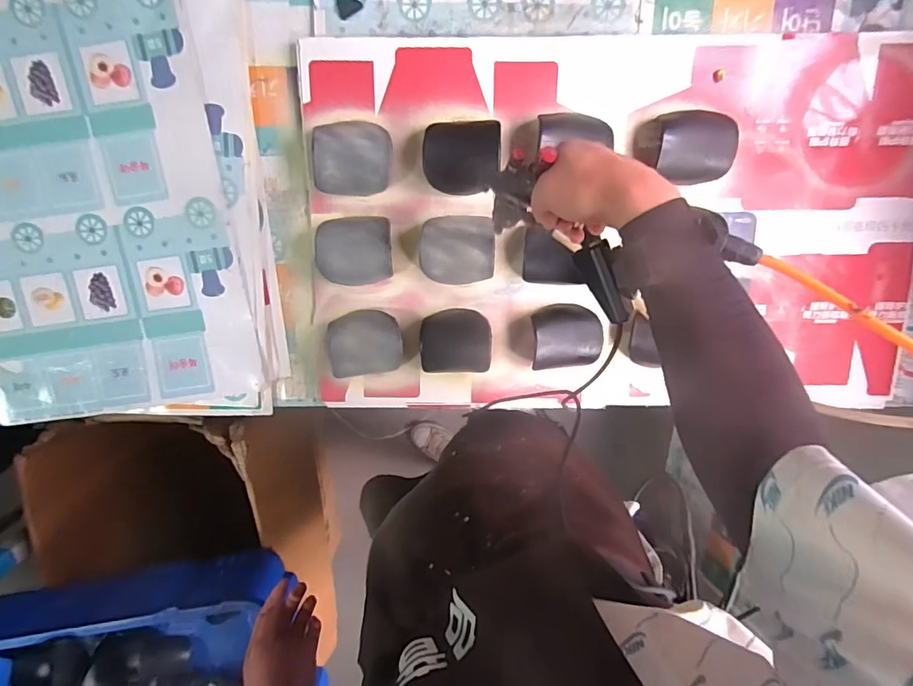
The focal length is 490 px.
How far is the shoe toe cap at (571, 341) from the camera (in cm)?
63.3
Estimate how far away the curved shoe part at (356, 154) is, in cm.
59.7
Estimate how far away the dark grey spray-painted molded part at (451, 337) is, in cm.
63.6
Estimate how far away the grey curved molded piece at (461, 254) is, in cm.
61.0
